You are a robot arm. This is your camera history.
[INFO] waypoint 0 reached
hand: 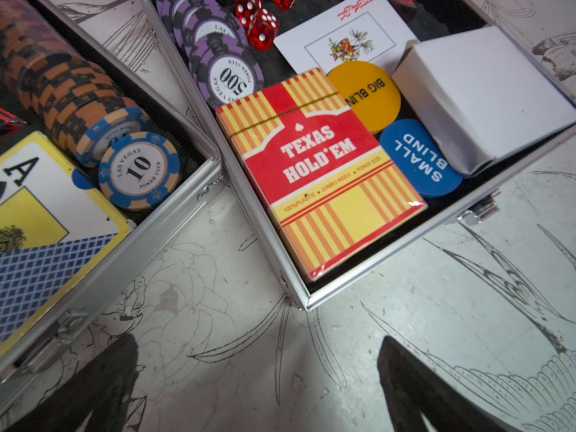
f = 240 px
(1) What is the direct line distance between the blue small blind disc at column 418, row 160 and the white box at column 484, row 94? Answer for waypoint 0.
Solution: It's about 45 millimeters.
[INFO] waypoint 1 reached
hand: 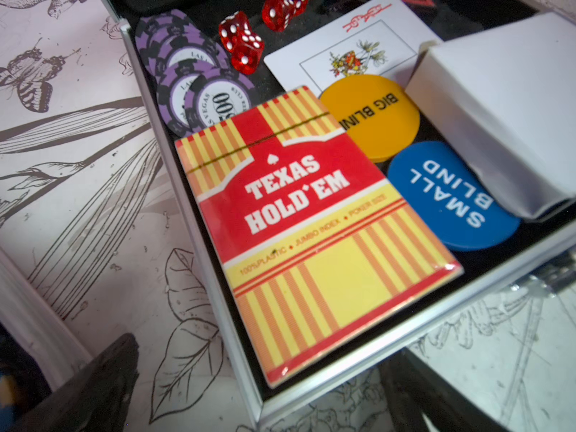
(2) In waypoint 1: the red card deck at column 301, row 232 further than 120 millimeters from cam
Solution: no
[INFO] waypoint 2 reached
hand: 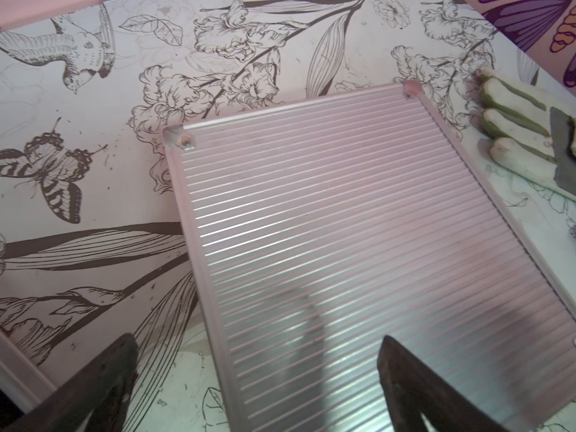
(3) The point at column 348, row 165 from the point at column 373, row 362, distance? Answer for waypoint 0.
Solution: Looks like 95 millimeters.
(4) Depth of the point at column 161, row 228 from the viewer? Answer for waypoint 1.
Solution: That's 120 millimeters.
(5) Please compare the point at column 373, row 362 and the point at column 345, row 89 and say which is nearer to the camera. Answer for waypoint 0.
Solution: Looks like the point at column 373, row 362.
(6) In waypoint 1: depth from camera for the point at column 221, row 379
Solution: The camera is 96 millimeters from the point at column 221, row 379.
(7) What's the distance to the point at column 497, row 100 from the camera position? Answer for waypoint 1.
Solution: 93 millimeters.
